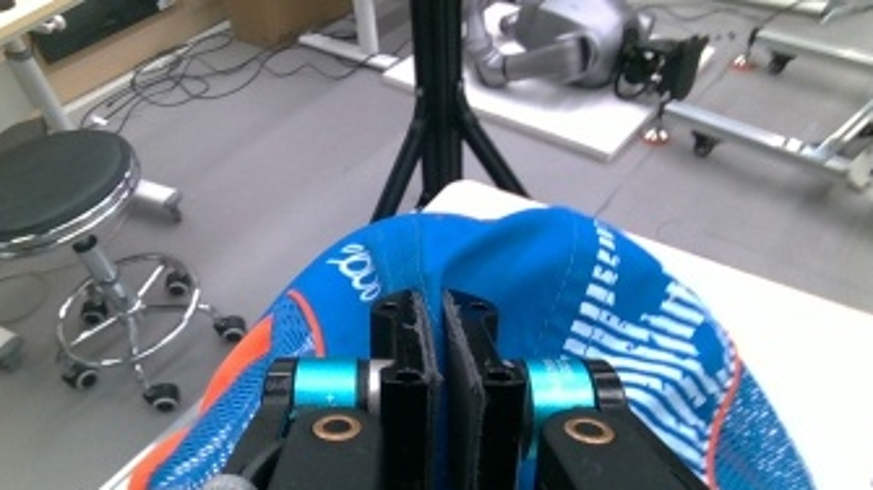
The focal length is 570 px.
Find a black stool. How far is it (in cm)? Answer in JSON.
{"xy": [32, 204], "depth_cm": 91.5}
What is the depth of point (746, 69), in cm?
179.3
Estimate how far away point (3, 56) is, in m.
1.443
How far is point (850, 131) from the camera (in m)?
1.428
